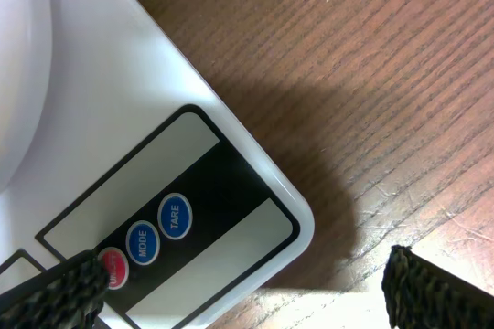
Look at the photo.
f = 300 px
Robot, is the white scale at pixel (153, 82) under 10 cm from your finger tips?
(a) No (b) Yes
b
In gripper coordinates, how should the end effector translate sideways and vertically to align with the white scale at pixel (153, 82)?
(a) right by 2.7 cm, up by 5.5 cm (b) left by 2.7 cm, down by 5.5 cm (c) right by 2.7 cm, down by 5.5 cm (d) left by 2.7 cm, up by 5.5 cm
d
